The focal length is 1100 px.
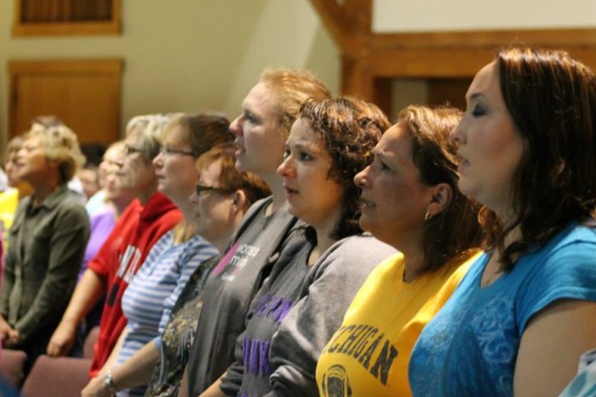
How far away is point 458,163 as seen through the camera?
207 centimetres

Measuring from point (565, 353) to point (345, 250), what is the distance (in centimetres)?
82

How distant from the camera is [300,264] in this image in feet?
8.58

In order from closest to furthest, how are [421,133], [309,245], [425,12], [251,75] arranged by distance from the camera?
[421,133]
[309,245]
[425,12]
[251,75]

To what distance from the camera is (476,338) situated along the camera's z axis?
176 cm

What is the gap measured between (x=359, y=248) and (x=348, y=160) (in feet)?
0.79

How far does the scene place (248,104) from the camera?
297 cm

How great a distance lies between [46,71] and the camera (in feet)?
34.2

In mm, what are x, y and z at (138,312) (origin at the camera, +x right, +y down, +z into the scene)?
(-517, 370, 3562)

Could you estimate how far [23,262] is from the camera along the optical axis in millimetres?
4998

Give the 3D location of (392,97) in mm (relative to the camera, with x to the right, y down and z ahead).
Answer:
(717, -770, 8342)

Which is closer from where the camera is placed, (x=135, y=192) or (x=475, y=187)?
(x=475, y=187)

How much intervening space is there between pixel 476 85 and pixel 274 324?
0.87m

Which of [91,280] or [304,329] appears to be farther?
[91,280]

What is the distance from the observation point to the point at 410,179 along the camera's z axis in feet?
7.28

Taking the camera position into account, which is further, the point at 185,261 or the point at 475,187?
the point at 185,261

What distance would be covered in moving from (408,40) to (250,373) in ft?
18.5

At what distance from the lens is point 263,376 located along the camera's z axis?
2.52m

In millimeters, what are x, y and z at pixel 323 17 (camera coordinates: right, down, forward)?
(187, -1334, 8102)

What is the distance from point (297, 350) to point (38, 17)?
881cm

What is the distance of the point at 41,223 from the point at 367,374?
321 centimetres

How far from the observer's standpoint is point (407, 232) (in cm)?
219

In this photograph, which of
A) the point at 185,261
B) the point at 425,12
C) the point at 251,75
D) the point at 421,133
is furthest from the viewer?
the point at 251,75
